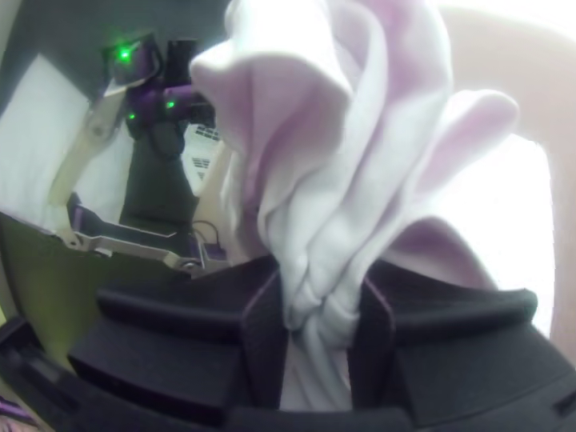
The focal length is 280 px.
In this image, the depth of the t-shirt at (319, 160) is roughly 79 mm.
In this image, the depth of the surface at (539, 134) is roughly 188 mm.
In this image, the depth of the surface at (117, 102) is roughly 261 mm.
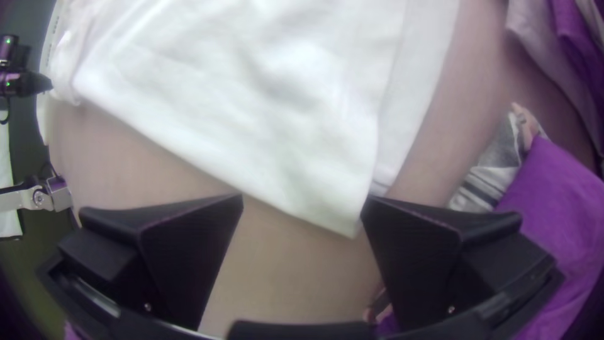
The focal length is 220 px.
In this image, the depth of the surface at (119, 152) is roughly 164 mm.
In this image, the depth of the t-shirt at (251, 114) is roughly 121 mm.
In this image, the depth of the surface at (340, 38) is roughly 104 mm.
